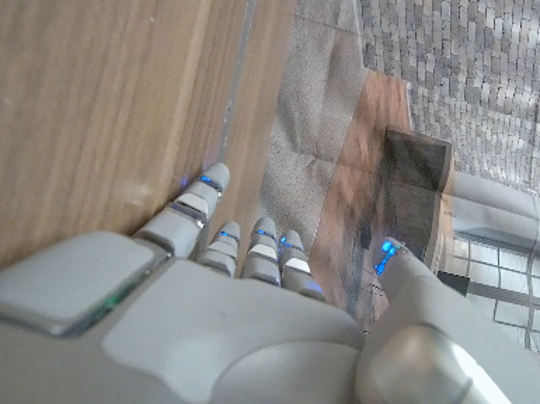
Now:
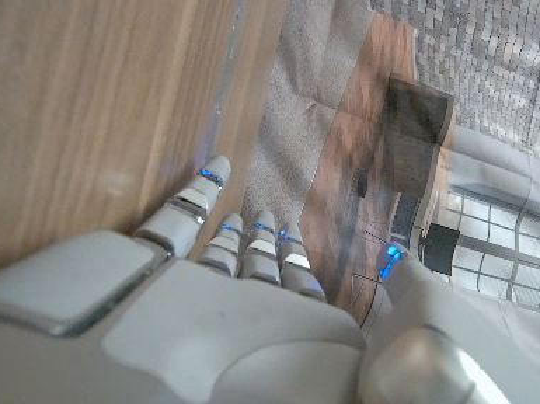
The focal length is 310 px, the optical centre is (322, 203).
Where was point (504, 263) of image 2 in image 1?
[519, 309]
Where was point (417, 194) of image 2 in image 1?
[422, 242]
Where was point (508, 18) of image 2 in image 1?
[498, 65]
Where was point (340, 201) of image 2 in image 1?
[344, 254]
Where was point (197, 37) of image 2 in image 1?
[185, 149]
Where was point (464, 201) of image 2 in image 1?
[471, 246]
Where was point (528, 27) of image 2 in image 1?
[519, 71]
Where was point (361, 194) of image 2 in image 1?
[365, 246]
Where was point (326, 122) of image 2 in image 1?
[326, 177]
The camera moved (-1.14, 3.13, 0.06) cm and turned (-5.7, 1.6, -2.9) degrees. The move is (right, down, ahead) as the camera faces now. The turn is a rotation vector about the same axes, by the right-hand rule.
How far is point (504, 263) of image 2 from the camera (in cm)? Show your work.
In image 1: (519, 309)
Lens distortion: small, but non-square pixels can throw off triangulation
Estimated depth ≈ 56.6 cm
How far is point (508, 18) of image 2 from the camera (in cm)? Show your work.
In image 1: (498, 65)
Lens distortion: small, but non-square pixels can throw off triangulation
Estimated depth ≈ 57.8 cm
